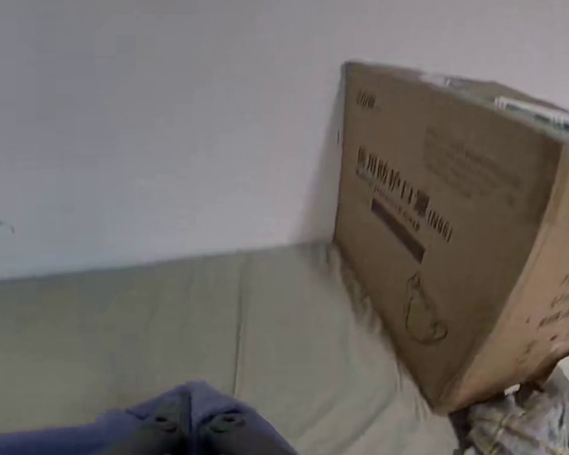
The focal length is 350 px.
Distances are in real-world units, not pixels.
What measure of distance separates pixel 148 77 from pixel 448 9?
810 millimetres

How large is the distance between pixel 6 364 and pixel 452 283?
2.944 feet

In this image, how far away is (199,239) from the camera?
37.36 inches

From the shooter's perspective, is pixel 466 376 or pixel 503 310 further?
pixel 466 376

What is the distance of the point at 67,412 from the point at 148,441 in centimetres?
62.1

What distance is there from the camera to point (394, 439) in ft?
1.733

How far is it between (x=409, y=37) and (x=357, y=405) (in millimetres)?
858

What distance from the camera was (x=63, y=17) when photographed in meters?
0.582

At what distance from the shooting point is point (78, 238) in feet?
2.745

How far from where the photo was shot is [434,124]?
570 mm

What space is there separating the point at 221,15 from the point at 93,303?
74.9cm

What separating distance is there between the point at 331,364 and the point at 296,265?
0.330m

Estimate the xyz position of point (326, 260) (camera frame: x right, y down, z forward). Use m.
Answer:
(0.117, 0.089, 0.971)

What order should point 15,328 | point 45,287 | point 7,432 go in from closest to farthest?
point 7,432 → point 15,328 → point 45,287

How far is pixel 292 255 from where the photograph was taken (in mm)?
987

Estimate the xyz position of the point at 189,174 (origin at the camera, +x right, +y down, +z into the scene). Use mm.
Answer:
(-233, -134, 856)

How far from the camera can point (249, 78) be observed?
79.0 cm

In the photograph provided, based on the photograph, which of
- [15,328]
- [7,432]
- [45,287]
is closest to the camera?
[7,432]

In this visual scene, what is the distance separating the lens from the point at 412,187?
2.162 ft

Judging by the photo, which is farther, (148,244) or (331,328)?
(148,244)

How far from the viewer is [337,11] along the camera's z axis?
76.0 centimetres

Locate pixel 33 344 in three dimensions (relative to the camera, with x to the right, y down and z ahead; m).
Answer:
(-0.551, 0.262, 0.621)
